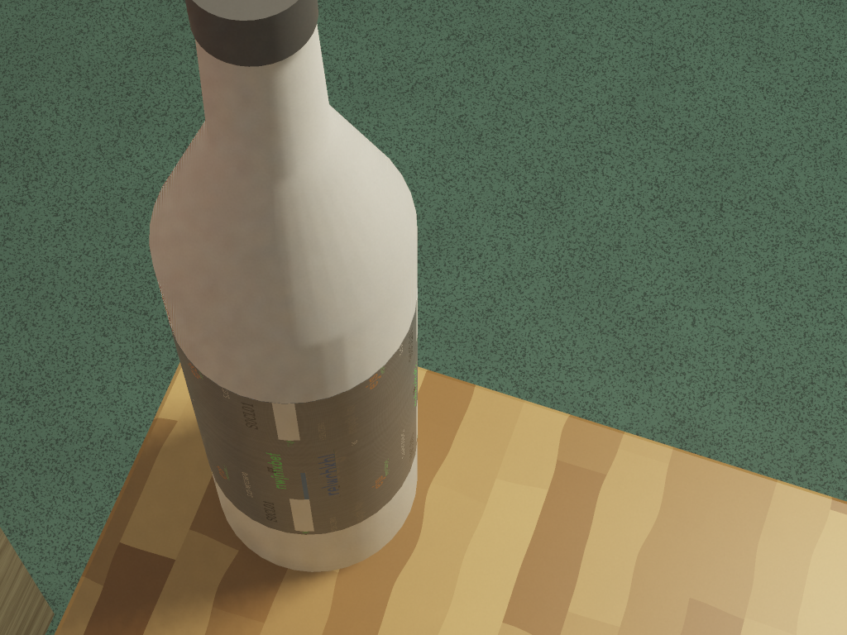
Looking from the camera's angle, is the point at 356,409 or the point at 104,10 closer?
the point at 356,409

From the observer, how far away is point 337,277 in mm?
451

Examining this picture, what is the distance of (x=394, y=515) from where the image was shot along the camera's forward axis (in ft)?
2.02

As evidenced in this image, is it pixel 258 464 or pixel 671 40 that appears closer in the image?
pixel 258 464

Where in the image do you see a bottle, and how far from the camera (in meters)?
[291, 295], 0.449 meters

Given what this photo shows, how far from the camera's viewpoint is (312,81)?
40.2cm

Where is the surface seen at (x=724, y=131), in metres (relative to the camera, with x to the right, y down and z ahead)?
(0.271, -0.167, 1.514)

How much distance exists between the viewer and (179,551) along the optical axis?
2.064ft

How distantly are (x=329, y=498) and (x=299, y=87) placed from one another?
0.20 m

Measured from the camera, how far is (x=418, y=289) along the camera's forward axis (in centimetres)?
143.8

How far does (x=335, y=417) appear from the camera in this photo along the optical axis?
1.663ft

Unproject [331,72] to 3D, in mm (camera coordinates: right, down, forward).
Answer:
(-84, -224, 1543)

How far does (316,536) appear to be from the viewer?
59.2cm

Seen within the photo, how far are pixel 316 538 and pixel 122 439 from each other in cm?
80.7

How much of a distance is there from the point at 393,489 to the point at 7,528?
0.82 meters

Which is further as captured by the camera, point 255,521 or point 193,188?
point 255,521

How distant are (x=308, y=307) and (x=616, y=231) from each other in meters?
1.03

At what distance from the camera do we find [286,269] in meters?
0.44
